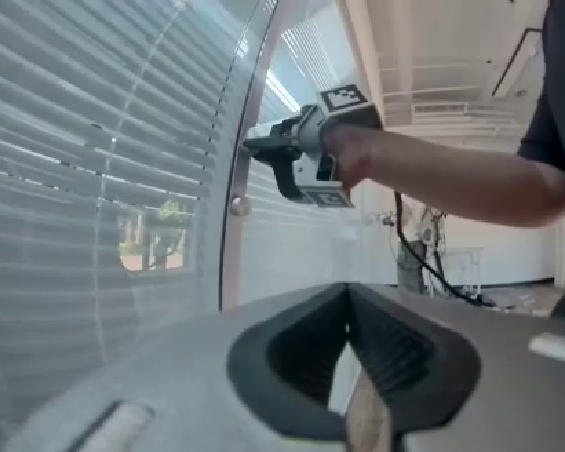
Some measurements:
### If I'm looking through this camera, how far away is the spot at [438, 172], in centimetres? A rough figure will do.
about 18cm

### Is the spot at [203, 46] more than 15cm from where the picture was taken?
yes

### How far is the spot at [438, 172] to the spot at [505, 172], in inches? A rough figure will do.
about 3in

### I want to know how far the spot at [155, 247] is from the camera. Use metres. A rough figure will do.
about 0.24m

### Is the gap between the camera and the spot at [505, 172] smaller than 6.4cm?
no

